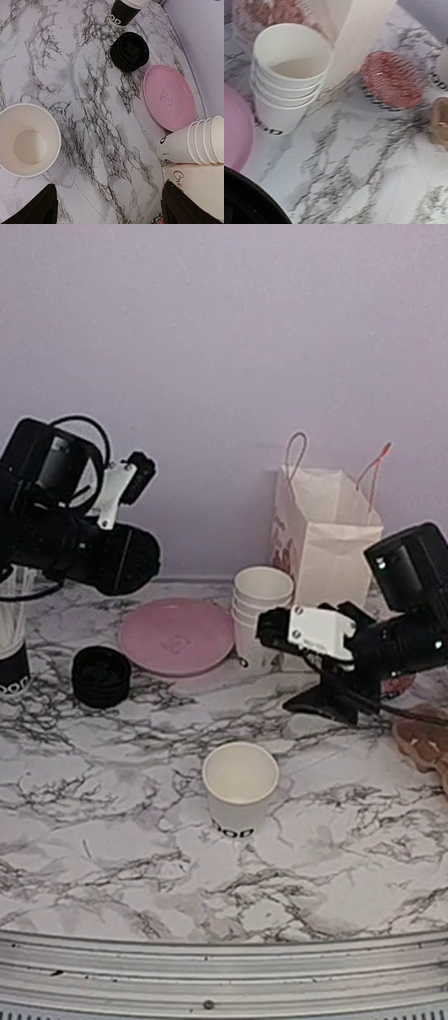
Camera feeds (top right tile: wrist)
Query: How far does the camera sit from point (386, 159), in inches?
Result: Depth: 18.0 inches.
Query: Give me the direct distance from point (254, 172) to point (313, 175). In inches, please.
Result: Straight line: 3.4 inches.
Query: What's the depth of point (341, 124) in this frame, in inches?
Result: Around 18.3 inches.
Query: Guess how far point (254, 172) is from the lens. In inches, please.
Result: It's roughly 15.1 inches from the lens.
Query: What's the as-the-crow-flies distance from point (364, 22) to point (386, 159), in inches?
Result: 9.0 inches or so.
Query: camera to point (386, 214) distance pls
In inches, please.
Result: Point (386, 214) sits about 16.1 inches away.
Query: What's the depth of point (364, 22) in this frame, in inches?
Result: 13.0 inches.
